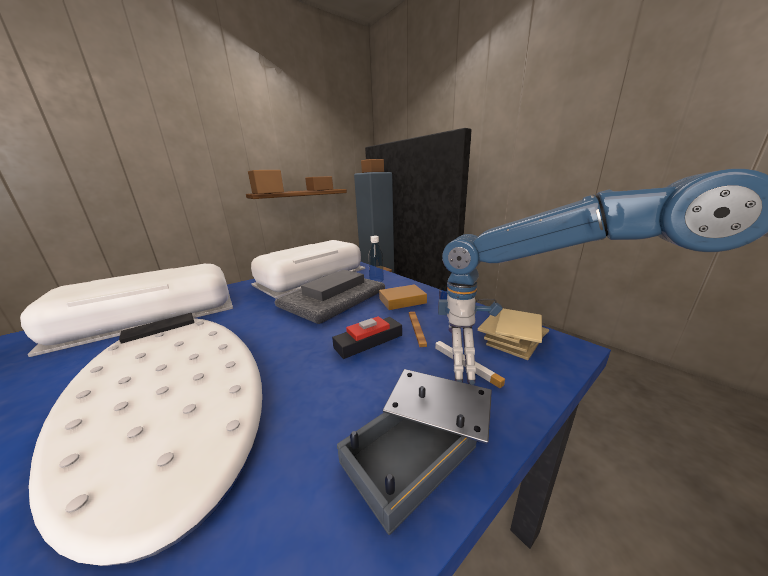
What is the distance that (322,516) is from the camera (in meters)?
0.347

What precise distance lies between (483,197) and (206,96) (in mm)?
2491

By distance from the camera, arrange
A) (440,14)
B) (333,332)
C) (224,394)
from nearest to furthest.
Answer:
(224,394), (333,332), (440,14)

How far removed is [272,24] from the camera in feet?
7.833

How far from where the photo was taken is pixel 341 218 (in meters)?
3.326

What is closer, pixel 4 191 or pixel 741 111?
pixel 741 111

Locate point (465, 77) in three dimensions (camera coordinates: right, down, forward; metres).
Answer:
(0.679, -1.753, 2.247)

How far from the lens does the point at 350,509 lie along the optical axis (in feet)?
1.160

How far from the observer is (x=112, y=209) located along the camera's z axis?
2.079m

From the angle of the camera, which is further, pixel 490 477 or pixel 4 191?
pixel 4 191

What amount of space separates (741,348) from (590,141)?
1.434 m

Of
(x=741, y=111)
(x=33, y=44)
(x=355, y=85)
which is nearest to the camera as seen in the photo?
(x=741, y=111)

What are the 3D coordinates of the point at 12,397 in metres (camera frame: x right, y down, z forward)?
(-0.785, 0.231, 0.570)

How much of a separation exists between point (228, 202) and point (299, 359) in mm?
2467

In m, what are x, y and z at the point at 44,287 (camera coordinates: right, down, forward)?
(-2.478, -0.004, 1.970)

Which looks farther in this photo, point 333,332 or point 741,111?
point 741,111

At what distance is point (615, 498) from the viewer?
1031 mm

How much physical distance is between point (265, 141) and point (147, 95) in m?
0.855

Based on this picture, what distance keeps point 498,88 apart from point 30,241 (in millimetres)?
3551

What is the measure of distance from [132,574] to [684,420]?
208.3 centimetres

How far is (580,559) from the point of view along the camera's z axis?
87.2cm

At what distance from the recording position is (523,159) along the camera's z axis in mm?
2064

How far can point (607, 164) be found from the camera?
169.6 centimetres
